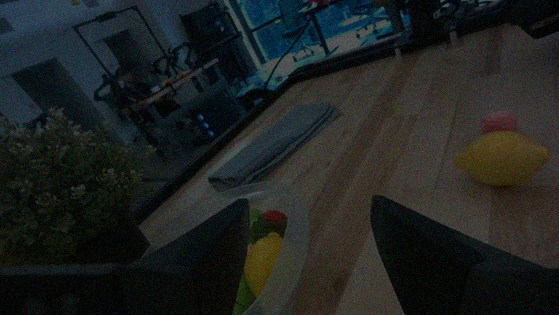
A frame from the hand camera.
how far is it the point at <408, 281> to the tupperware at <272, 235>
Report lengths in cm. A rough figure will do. 17
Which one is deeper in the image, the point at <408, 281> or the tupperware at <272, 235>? tupperware at <272, 235>
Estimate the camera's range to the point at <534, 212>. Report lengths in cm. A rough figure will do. 21
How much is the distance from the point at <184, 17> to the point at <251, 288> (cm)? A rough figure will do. 442
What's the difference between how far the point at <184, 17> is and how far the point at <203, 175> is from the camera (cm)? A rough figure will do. 333
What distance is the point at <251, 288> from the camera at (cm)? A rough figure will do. 22
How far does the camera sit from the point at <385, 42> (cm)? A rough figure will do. 68
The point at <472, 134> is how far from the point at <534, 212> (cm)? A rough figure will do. 12
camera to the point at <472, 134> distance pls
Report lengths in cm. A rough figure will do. 31
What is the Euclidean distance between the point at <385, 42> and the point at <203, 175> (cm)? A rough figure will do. 53
